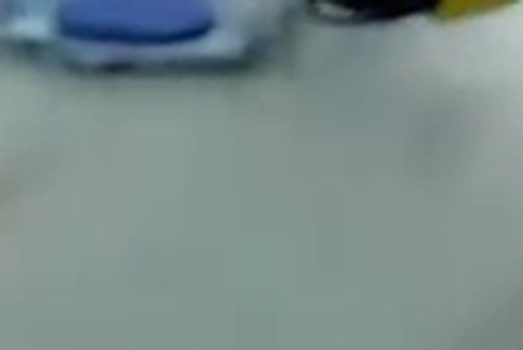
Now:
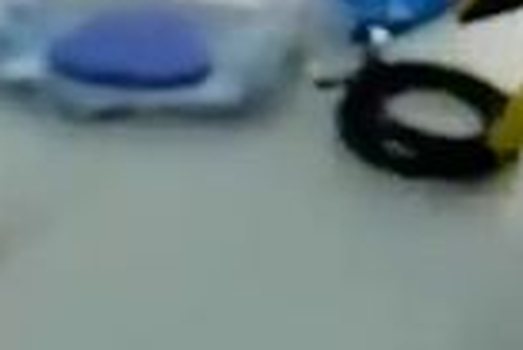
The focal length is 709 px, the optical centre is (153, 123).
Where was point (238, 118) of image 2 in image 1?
[242, 69]
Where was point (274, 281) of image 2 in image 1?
[274, 226]
